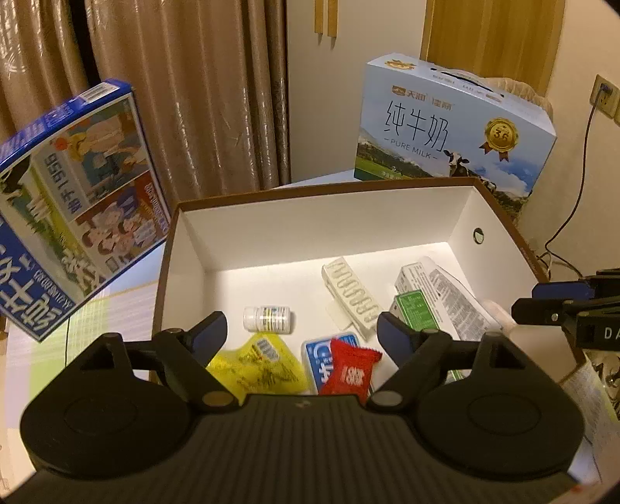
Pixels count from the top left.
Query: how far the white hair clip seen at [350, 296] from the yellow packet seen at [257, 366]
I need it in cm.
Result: 11.3
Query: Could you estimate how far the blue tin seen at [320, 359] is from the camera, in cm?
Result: 25.0
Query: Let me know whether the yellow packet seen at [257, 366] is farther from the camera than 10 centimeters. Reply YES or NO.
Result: YES
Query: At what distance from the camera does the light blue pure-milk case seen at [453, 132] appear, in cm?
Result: 32.6
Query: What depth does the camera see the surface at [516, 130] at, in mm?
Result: 267
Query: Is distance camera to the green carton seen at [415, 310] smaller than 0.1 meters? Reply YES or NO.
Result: NO
